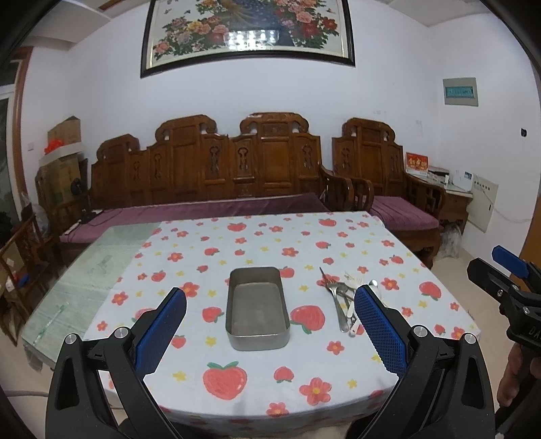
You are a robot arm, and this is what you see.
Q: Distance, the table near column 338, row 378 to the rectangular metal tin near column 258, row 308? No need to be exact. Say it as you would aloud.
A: Twenty-four centimetres.
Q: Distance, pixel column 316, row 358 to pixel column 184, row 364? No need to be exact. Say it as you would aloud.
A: Twenty-five centimetres.
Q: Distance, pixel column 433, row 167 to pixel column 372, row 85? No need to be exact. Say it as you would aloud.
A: Ninety-six centimetres.
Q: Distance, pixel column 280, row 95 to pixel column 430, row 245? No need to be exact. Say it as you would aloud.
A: One hundred fifty-six centimetres.
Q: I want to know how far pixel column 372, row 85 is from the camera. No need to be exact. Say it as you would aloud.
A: One hundred thirty centimetres.
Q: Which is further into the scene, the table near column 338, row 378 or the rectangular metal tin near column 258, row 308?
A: The rectangular metal tin.
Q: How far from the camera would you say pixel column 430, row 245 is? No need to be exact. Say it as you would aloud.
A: One hundred fourteen centimetres.
